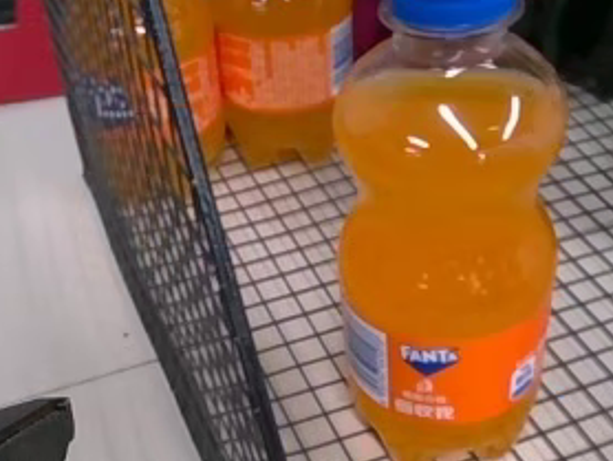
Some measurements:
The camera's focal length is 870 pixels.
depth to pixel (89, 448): 29.6 cm
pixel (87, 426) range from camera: 30.4 cm
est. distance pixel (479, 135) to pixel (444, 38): 2.5 cm
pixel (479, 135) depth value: 21.8 cm
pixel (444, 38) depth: 21.0 cm
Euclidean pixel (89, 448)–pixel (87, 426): 1.1 cm
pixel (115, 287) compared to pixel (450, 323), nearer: pixel (450, 323)
